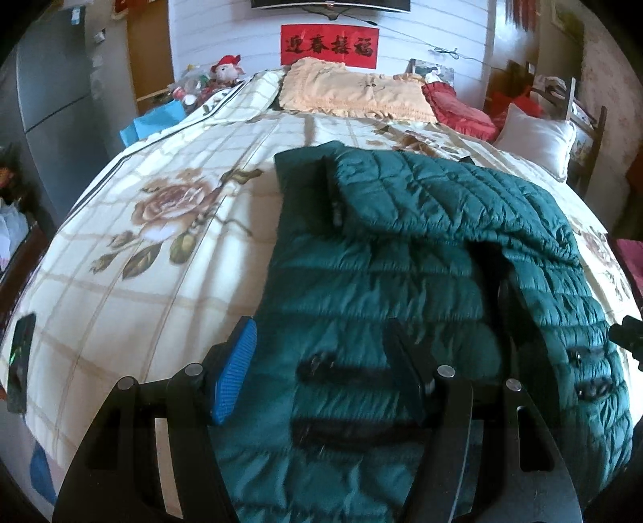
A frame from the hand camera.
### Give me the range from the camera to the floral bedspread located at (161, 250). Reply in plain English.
Roughly 26.4 cm.

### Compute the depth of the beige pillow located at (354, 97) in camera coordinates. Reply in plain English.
Close to 81.7 cm.

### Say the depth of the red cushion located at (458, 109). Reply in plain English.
Its depth is about 79.0 cm.

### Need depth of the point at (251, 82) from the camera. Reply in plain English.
The point at (251, 82) sits about 83.2 cm away.

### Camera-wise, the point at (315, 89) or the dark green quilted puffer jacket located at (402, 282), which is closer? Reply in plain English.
The dark green quilted puffer jacket located at (402, 282) sits closer.

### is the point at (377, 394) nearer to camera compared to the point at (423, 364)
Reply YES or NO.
NO

